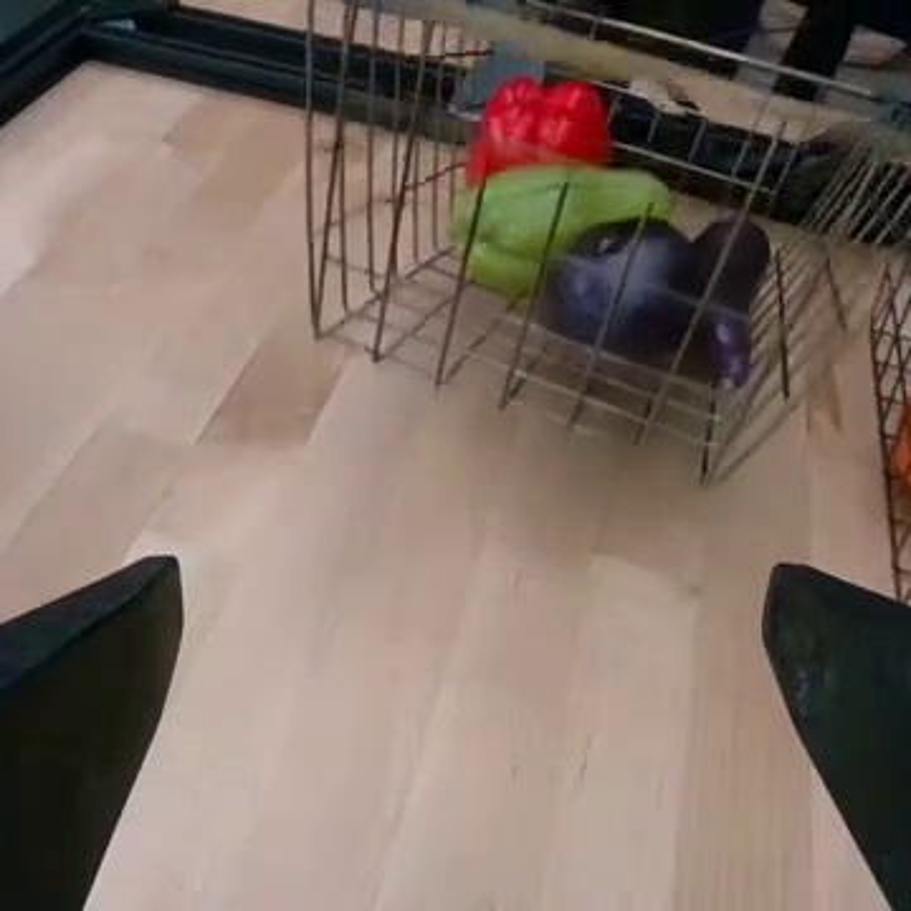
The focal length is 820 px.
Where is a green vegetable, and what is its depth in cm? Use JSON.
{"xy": [606, 193], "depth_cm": 33.5}
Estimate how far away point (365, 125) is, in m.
0.55
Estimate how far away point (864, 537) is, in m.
0.37
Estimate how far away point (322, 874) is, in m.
0.26
